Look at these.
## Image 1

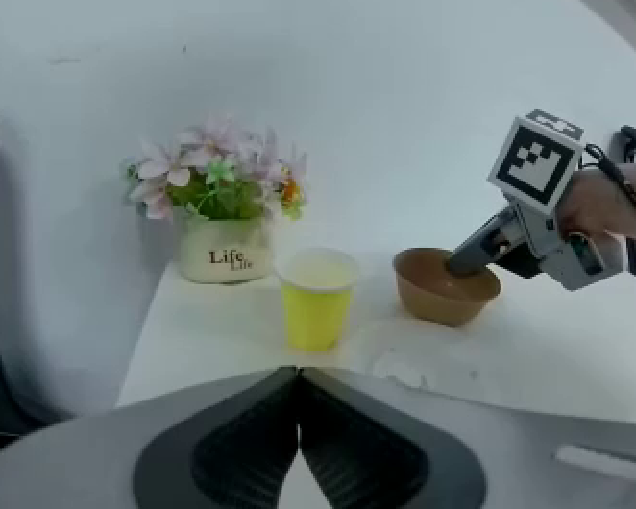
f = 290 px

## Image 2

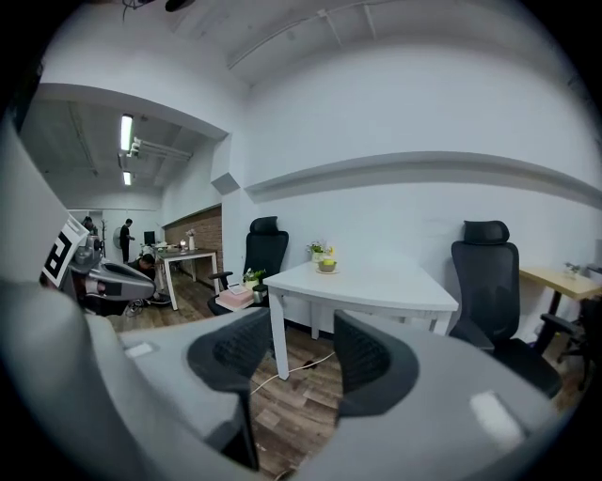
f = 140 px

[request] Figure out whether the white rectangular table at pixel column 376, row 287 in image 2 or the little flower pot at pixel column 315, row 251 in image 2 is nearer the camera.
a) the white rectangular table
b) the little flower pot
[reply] a
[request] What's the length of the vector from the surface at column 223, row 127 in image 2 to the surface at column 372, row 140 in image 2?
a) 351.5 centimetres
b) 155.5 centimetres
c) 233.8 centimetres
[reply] b
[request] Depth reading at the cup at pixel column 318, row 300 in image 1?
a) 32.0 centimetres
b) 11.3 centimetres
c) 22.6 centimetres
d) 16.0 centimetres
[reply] c
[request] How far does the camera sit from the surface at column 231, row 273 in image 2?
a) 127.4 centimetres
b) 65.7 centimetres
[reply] a
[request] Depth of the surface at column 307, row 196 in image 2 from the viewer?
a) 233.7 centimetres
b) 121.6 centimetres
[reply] b
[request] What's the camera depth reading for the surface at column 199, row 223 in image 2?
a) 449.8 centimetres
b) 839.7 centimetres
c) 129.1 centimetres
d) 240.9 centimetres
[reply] d
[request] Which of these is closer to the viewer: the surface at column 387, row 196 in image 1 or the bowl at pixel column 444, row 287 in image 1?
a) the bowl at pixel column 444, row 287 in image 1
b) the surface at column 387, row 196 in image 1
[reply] a
